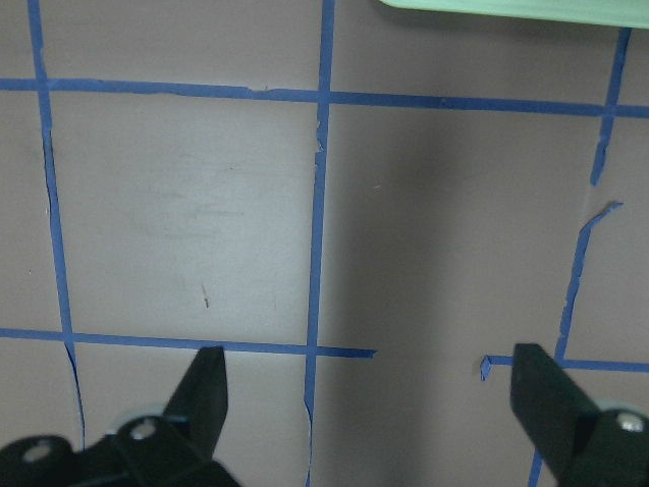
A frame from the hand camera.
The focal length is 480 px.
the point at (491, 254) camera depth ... 43 cm
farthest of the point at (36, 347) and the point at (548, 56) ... The point at (36, 347)
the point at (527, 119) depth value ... 39 cm
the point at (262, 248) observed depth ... 44 cm
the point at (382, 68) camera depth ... 39 cm
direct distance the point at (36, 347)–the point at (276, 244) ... 27 cm
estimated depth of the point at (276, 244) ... 43 cm
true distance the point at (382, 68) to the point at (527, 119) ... 13 cm
